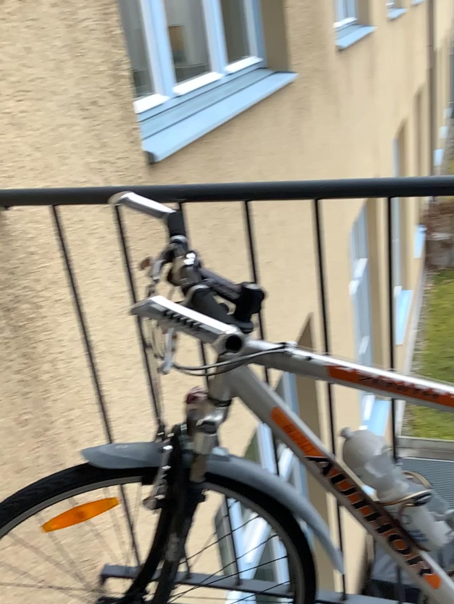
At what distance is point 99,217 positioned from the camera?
5.94 ft

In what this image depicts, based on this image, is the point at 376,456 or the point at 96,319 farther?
the point at 96,319

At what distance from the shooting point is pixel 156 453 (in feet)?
3.76

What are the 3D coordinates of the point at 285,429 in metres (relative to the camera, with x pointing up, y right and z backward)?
(-0.21, 0.10, -1.13)

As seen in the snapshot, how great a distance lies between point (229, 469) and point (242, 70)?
2.52m

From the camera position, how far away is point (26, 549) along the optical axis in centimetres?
148

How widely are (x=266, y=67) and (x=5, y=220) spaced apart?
2.46 m

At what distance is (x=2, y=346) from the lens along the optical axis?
141 centimetres

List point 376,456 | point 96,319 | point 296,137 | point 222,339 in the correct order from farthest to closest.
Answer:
point 296,137
point 96,319
point 376,456
point 222,339

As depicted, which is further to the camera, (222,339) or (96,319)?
(96,319)

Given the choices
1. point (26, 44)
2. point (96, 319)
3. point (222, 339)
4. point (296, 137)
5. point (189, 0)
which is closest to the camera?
point (222, 339)

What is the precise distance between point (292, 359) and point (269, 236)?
248 centimetres

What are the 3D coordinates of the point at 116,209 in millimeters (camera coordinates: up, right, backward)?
(158, -191, -1244)

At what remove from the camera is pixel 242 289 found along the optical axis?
109 cm

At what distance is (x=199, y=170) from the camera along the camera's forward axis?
2.59 m

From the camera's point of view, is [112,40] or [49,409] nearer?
[49,409]

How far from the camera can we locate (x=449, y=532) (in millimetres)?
1108

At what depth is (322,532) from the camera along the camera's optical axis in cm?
123

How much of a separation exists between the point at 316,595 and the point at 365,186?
0.80 metres

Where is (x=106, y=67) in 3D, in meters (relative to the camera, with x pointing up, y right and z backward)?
(0.58, -0.30, -1.79)

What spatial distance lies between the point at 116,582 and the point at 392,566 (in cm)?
51

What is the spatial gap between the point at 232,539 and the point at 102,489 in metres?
0.41

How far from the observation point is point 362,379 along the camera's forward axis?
108 cm
